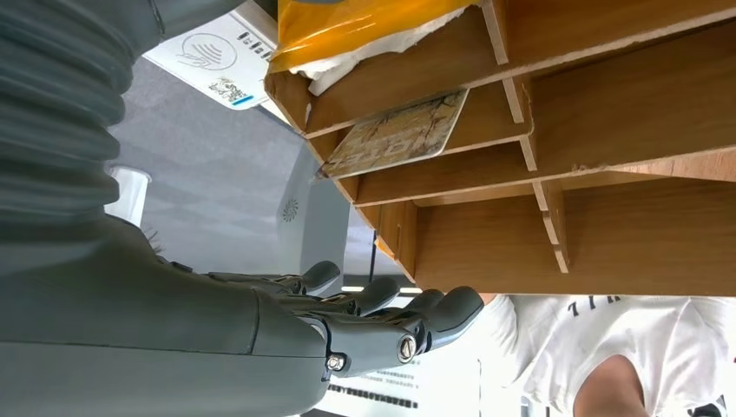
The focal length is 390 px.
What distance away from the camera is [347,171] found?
0.447 ft

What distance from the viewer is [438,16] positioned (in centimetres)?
13.7

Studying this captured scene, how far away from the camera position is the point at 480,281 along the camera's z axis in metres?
0.233
